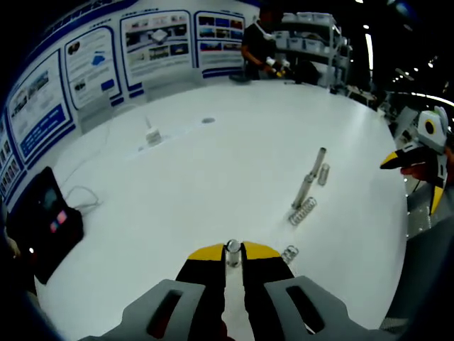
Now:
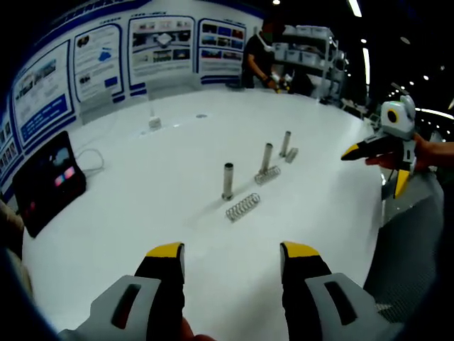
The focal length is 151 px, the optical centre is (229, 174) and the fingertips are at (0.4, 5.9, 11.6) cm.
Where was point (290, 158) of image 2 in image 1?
[323, 179]
